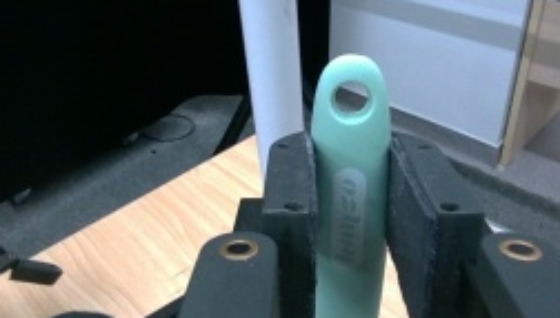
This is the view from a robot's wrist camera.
Prompt: Tell me whether the surface at (23, 201) is closer to the camera than the surface at (307, 312).
a) No
b) Yes
Response: a

Prompt: Estimate the distance from the camera to the surface at (3, 199).
a) 1.41 m
b) 0.95 m
Response: a

Prompt: depth from camera for the surface at (554, 185)
a) 8.48 m
b) 2.70 m
c) 4.78 m
d) 1.52 m
Response: d

Prompt: Judging from the image, how far is the surface at (23, 201) from the surface at (143, 34)?
a) 1.53 m
b) 0.65 m
c) 1.00 m
d) 2.36 m
Response: b

Prompt: Determine the distance from the surface at (3, 199) to the surface at (554, 185).
a) 1.68 m
b) 3.02 m
Response: a

Prompt: Is the distance from the camera to the surface at (438, 303) smaller than the distance from the camera to the surface at (143, 34)?
a) No
b) Yes
Response: b

